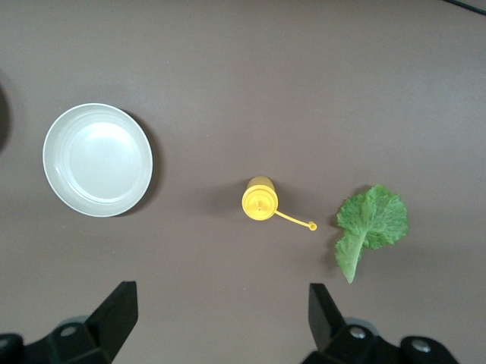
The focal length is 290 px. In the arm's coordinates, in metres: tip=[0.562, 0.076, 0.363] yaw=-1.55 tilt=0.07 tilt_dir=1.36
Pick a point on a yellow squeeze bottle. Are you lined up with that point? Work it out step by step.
Yellow squeeze bottle: pixel (260, 200)
Where the gripper would land: (246, 212)
Gap right in the picture: about 0.018 m
Gap up in the picture: about 0.017 m
Picture right, in the arm's axes = (cos(yaw), sin(yaw)) = (cos(-1.55), sin(-1.55)) = (0.021, -1.000)
Picture up, in the arm's axes = (-sin(yaw), cos(yaw)) = (1.000, 0.021)
Move = gap right * picture right + gap up * picture up = 0.018 * (0.021, -1.000) + 0.017 * (1.000, 0.021) = (0.017, -0.018) m
New position = tip + move = (0.562, 0.076) + (0.017, -0.018) = (0.579, 0.058) m
Length of the move = sqrt(0.017^2 + (-0.018)^2) = 0.025 m
Lined up (within 0.02 m)? 0.025 >= 0.02, so no
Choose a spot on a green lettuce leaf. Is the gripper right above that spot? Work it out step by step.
Green lettuce leaf: pixel (372, 218)
Where the gripper would land: (246, 212)
Gap right in the picture: about 0.206 m
Gap up in the picture: about -0.036 m
Picture right, in the arm's axes = (cos(yaw), sin(yaw)) = (cos(-1.55), sin(-1.55)) = (0.021, -1.000)
Picture up, in the arm's axes = (-sin(yaw), cos(yaw)) = (1.000, 0.021)
Move = gap right * picture right + gap up * picture up = 0.206 * (0.021, -1.000) + (-0.036) * (1.000, 0.021) = (-0.032, -0.207) m
New position = tip + move = (0.562, 0.076) + (-0.032, -0.207) = (0.530, -0.131) m
Length of the move = sqrt((-0.032)^2 + (-0.207)^2) = 0.209 m
Lined up (within 0.02 m)? 0.209 >= 0.02, so no
